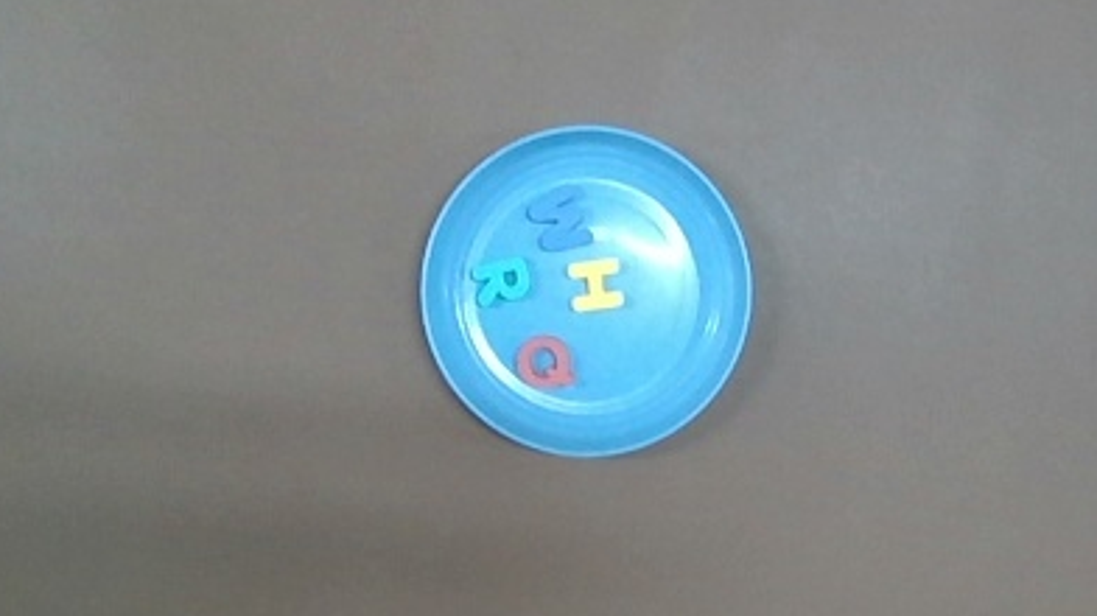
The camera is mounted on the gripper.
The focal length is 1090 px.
The blue plate less wide than 30 centimetres?
Yes.
Tell me the distance from the viewpoint to the blue plate. Report lengths in centimeters. No need to be exact. Write numbers in words.
Sixty-seven centimetres.
